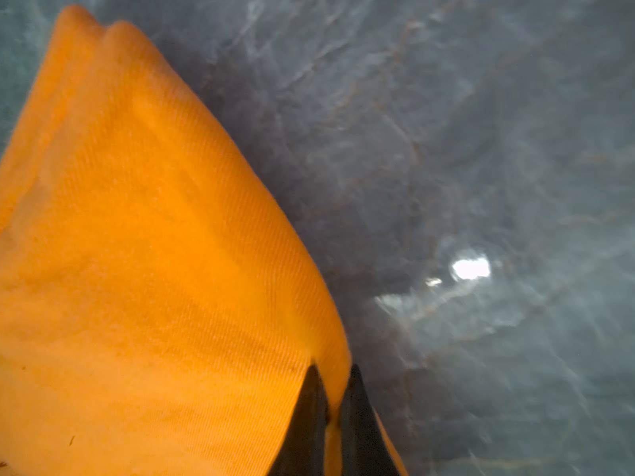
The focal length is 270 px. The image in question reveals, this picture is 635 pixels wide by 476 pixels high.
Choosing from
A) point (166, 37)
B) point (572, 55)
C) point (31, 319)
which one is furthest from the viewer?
point (31, 319)

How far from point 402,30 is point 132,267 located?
121 mm

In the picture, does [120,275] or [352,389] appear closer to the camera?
[352,389]

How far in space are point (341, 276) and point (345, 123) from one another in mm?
56

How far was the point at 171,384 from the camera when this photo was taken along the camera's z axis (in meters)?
0.12

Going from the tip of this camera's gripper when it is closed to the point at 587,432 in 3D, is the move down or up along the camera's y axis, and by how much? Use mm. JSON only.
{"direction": "down", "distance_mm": 28}

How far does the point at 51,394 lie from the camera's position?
0.15 meters

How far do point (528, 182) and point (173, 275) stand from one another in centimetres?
12.8

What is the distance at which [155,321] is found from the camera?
0.365 ft

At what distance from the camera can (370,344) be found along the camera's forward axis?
0.403 feet

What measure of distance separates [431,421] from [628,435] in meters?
0.08

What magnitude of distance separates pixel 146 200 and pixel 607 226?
0.504 ft

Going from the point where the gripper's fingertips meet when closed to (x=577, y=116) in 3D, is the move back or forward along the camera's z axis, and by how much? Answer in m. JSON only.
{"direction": "back", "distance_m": 0.021}

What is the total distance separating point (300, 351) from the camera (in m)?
0.10

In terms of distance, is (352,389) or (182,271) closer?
(352,389)

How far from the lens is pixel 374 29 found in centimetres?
7.9

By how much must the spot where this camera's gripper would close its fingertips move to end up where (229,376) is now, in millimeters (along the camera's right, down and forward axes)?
(-40, 5, 18)

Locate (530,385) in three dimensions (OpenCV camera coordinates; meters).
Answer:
(0.089, 0.058, 0.109)

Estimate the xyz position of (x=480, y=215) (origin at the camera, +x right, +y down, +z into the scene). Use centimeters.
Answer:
(5.6, -0.7, 9.0)

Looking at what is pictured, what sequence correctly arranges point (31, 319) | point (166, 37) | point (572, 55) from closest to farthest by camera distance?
point (572, 55), point (166, 37), point (31, 319)

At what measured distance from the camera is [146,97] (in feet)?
0.28

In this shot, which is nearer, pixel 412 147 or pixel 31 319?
pixel 412 147

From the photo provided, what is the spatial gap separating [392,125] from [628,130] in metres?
0.07

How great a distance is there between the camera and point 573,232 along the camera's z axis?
0.278 feet

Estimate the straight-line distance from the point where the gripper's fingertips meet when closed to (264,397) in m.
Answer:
0.03

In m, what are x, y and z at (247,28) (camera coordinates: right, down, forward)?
(-0.023, -0.063, 0.086)

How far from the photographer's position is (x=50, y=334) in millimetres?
127
